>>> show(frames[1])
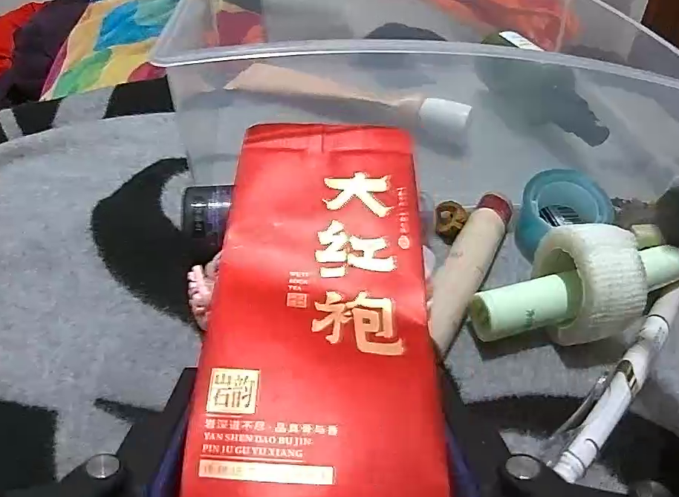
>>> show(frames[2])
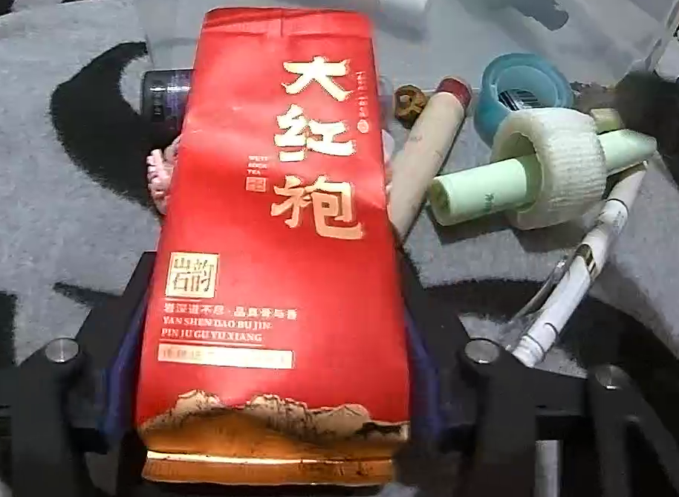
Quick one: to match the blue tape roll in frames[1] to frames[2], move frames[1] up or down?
up
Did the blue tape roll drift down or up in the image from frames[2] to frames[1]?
down
